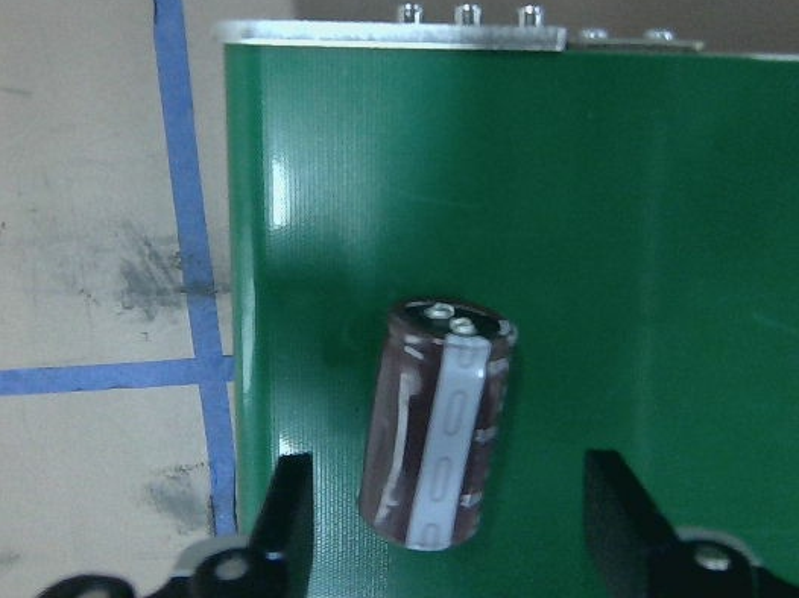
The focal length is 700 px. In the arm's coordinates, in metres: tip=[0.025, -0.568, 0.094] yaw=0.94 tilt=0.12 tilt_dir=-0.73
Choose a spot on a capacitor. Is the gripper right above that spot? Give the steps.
Capacitor: pixel (439, 393)
Where the gripper would land: (444, 474)
Gap right in the picture ~ -0.001 m
Gap up in the picture ~ 0.020 m
Picture right, in the arm's axes = (cos(yaw), sin(yaw)) = (cos(0.94), sin(0.94)) = (0.590, 0.808)
Picture up, in the arm's axes = (-sin(yaw), cos(yaw)) = (-0.808, 0.590)
Move = gap right * picture right + gap up * picture up = -0.001 * (0.590, 0.808) + 0.020 * (-0.808, 0.590) = (-0.017, 0.011) m
Target = tip + move = (0.025, -0.568) + (-0.017, 0.011) = (0.008, -0.557) m
Length of the move = sqrt((-0.017)**2 + 0.011**2) = 0.02025 m
Lined up (within 0.02 m)? 0.02025 >= 0.02, so no
